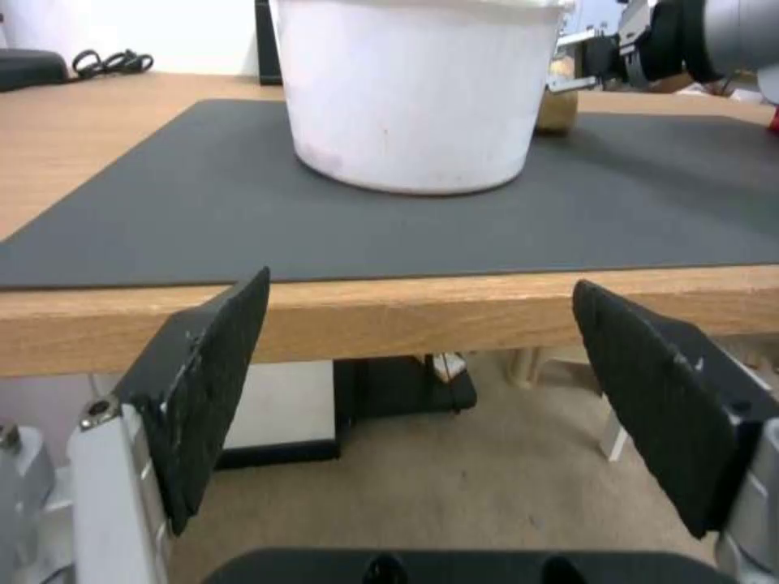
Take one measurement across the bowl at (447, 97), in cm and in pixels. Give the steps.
Real span ≈ 18.8 cm
Opposite edges: (286, 97), (541, 97)
Span in pixels = 541 - 286 = 255 px
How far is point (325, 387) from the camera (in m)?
1.030
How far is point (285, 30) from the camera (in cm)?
26.1
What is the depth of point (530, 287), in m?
0.210
